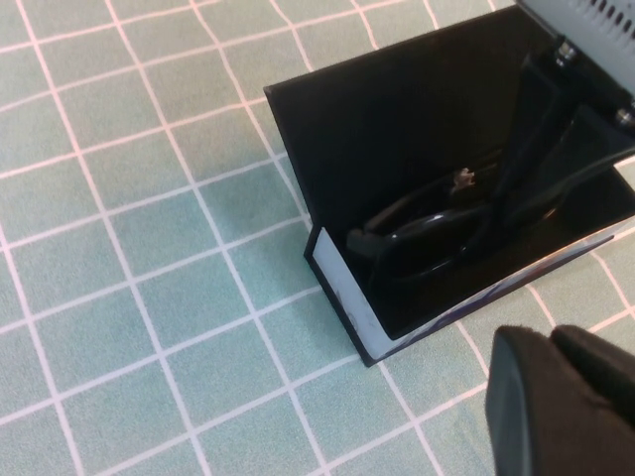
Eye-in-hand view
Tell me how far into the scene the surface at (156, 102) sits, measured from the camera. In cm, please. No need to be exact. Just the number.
34

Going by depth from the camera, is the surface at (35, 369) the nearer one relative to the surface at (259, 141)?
yes

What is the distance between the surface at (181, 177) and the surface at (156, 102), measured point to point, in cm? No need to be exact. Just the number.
5

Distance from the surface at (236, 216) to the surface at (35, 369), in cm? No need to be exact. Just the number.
12

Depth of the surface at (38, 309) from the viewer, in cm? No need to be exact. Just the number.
28

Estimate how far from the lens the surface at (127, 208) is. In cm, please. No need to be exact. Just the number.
31

